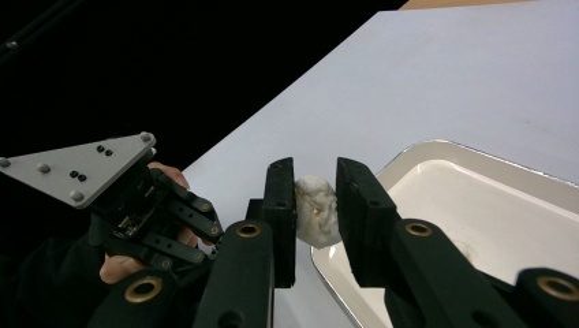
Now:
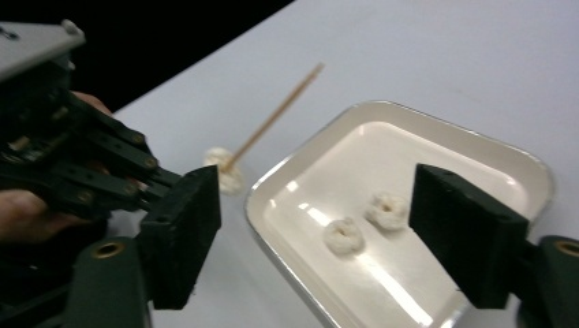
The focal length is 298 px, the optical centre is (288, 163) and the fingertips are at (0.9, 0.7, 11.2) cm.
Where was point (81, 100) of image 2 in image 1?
[164, 174]
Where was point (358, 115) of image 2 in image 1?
[415, 154]
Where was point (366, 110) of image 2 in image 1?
[423, 149]
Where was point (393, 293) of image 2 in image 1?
out of view
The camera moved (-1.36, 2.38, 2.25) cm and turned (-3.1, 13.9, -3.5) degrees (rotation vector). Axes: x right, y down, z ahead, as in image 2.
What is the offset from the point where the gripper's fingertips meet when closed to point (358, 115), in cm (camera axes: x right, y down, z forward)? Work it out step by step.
Match in image 1: (415, 154)
Lens distortion: small
Without the rotation = (415, 154) rotated by (3.1, -13.9, 3.5) degrees = (337, 144)
Parallax in y = 144 - 115 = 29 px
Pixels from centre = 144 - 163 = -19 px
Depth = (focal length × move down - pixels from centre × move ahead) / parallax = (298 × 2.38 - (-19) × 2.25) / 29 = (709.24 - (-42.75)) / 29 = 751.99 / 29 = 25.9 cm
Right of the camera = (x - centre x) × depth / focal length = (358 - 288) × 25.9 / 298 = 6.1 cm
Down from the camera = (y - centre y) × depth / focal length = (115 - 163) × 25.9 / 298 = -4.2 cm
Offset = (right, down, depth) - fingertips = (6.1, -4.2, 25.9) - (0.9, 0.7, 11.2) = (5.2, -4.9, 14.7) cm
Between the fingers? no
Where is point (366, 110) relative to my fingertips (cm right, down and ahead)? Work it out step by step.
Match in image 1: (423, 149)
Lens distortion: small
Without the rotation = (423, 149) rotated by (3.1, -13.9, 3.5) degrees = (344, 140)
Parallax in y = 140 - 110 = 30 px
Pixels from centre = 140 - 163 = -23 px
Depth = (focal length × move down - pixels from centre × move ahead) / parallax = (298 × 2.38 - (-23) × 2.25) / 30 = (709.24 - (-51.75)) / 30 = 760.99 / 30 = 25.4 cm
Right of the camera = (x - centre x) × depth / focal length = (366 - 288) × 25.4 / 298 = 6.6 cm
Down from the camera = (y - centre y) × depth / focal length = (110 - 163) × 25.4 / 298 = -4.5 cm
Offset = (right, down, depth) - fingertips = (6.6, -4.5, 25.4) - (0.9, 0.7, 11.2) = (5.7, -5.2, 14.2) cm
Between the fingers? no
